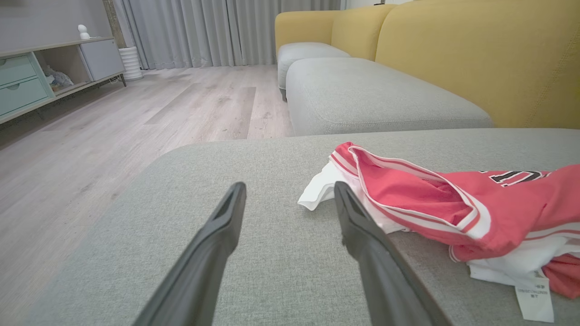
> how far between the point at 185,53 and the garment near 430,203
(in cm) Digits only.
387.7
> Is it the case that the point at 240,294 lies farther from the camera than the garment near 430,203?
No
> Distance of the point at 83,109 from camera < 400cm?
Yes
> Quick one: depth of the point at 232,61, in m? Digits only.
3.341
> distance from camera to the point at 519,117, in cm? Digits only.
61.9
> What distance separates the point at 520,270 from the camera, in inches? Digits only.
6.9
